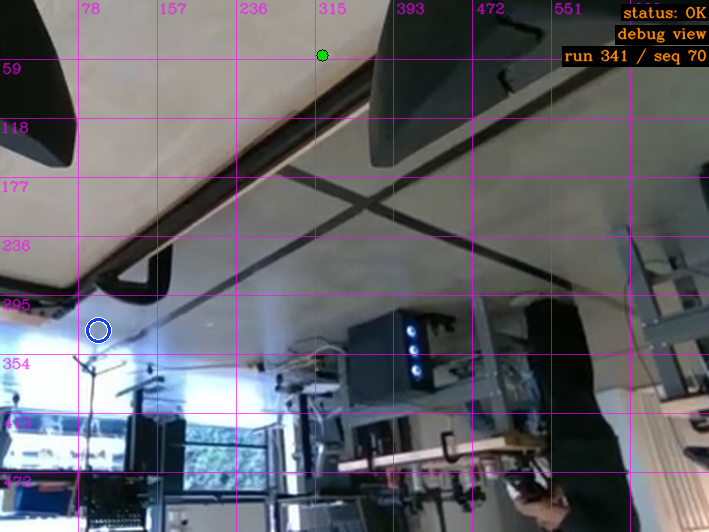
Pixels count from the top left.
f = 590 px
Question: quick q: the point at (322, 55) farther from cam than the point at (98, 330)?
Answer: no

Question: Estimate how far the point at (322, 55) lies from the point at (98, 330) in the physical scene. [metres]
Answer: 3.11 m

